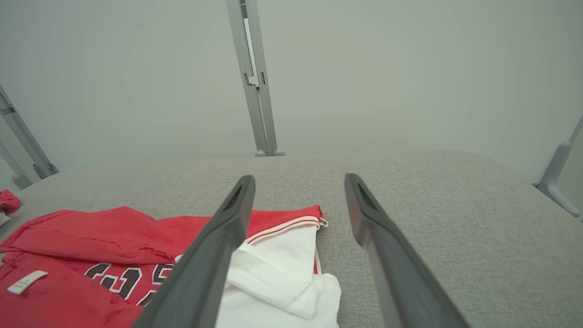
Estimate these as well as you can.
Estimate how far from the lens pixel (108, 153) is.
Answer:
about 90.1cm
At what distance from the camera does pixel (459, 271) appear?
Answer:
about 22.8cm
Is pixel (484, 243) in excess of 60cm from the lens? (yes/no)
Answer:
no
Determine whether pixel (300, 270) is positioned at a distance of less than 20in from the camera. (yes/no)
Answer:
yes
